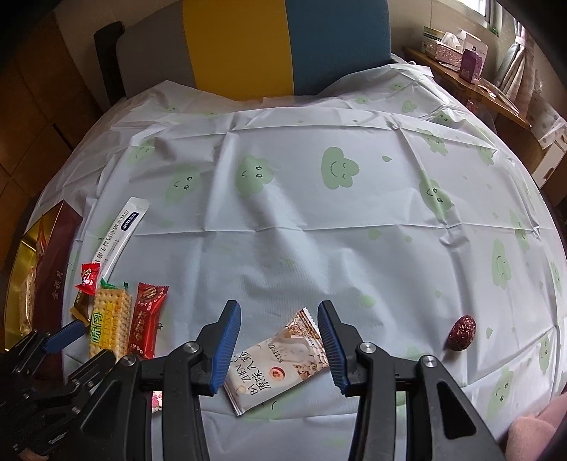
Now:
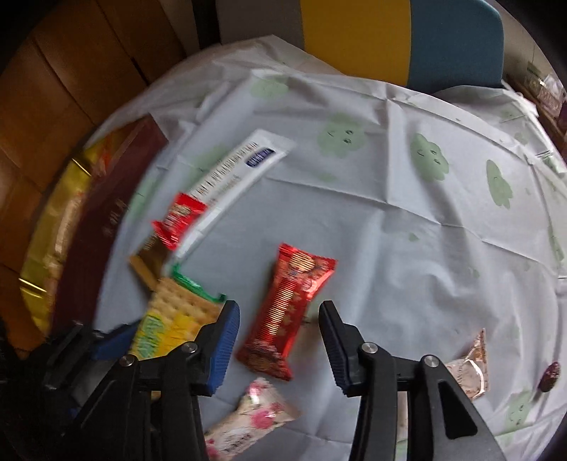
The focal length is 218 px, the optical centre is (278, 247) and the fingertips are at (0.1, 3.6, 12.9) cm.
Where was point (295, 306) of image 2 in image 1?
[144, 320]
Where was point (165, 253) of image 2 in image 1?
[87, 301]
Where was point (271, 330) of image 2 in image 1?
[136, 337]
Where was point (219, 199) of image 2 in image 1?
[108, 258]
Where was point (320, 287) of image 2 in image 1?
[160, 305]
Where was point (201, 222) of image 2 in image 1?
[102, 277]
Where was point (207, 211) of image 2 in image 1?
[103, 268]
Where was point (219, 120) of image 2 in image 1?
[108, 194]
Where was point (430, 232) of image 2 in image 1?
[243, 241]
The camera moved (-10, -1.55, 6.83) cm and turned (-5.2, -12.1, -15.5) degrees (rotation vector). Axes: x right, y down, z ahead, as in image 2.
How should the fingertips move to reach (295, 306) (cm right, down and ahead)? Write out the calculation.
Match in image 1: (144, 320)
Lens distortion: too large to triangulate
Depth ≈ 11.7 cm
Right of the camera = (x - centre x) * depth / focal length = (295 - 278) * 11.7 / 218 = 0.9 cm
Down from the camera = (y - centre y) * depth / focal length = (306 - 247) * 11.7 / 218 = 3.2 cm
From the fingertips = (right, down, depth) - fingertips = (0.9, 3.2, 11.7) - (0.1, 3.6, 12.9) = (0.8, -0.4, -1.2) cm
Between the fingers? yes
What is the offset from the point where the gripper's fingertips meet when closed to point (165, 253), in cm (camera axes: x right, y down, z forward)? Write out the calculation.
Match in image 1: (87, 301)
Lens distortion: noticeable, but triangulation still works here
Without the rotation = (87, 301) rotated by (5.2, 12.1, 15.5) degrees = (154, 235)
Shift in y = 235 - 253 = -18 px
Pixels from centre = 235 - 247 = -12 px
Depth = (focal length * move down - pixels from centre * move ahead) / shift = (218 * (-1.55) - (-12) * 6.83) / (-18) = (-337.9 - (-81.96)) / (-18) = -255.94 / (-18) = 14.2 cm
Right of the camera ≈ -8.1 cm
Down from the camera ≈ 0.4 cm
From the fingertips = (right, down, depth) - fingertips = (-8.1, 0.4, 14.2) - (0.1, 3.6, 12.9) = (-8.2, -3.2, 1.3) cm
Between the fingers? no
